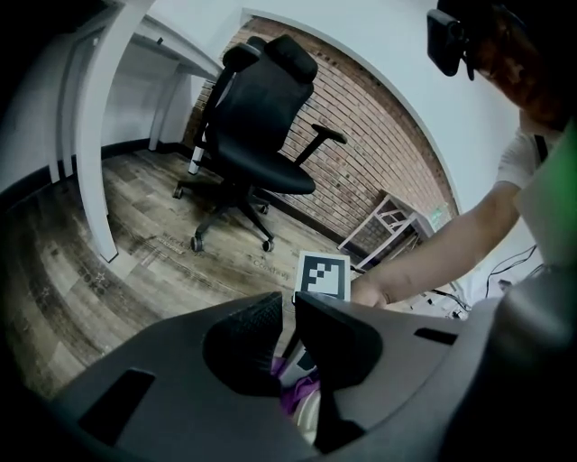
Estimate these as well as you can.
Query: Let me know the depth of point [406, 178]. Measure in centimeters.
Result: Looks like 105.2 cm.
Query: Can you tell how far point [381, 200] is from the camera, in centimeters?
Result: 118.6 cm from the camera.
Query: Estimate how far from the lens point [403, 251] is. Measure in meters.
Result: The depth is 1.472 m.
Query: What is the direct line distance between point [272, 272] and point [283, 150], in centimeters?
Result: 91.3 cm or so.
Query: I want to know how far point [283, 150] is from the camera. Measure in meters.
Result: 1.019 m.
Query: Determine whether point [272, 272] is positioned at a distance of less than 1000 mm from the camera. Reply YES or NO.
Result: YES
